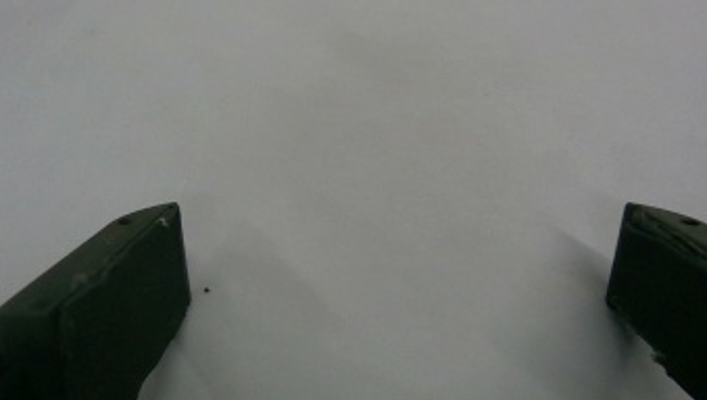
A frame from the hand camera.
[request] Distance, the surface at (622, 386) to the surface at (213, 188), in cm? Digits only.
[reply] 9.8
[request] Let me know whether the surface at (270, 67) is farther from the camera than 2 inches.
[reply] yes
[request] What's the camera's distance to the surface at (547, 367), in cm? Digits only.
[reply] 9.1
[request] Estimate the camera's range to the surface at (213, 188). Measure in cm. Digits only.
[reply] 11.0
